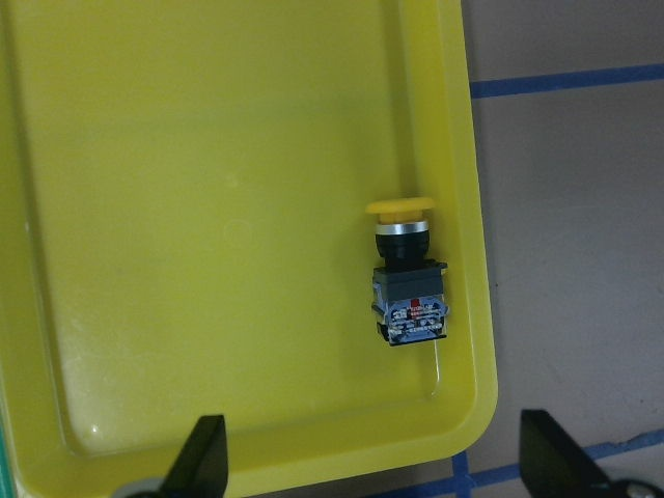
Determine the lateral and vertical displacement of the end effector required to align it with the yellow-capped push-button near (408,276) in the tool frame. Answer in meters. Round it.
0.03 to the right, then 0.03 up
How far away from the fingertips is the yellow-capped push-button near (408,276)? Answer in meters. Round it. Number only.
0.11
